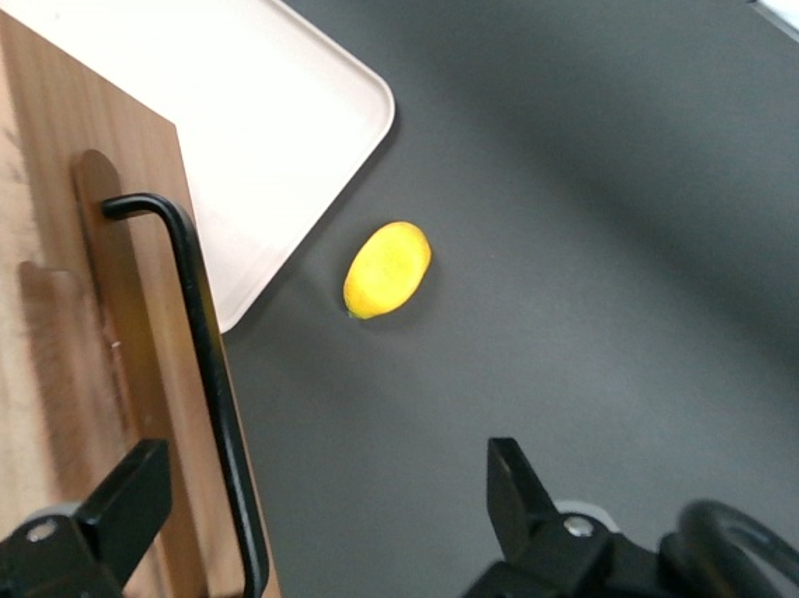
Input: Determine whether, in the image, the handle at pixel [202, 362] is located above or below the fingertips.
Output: Above
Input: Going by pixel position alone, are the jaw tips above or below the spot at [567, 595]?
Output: Above
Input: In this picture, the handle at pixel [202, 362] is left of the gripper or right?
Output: Left
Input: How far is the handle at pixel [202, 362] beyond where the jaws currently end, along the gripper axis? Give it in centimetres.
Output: About 4.4 cm
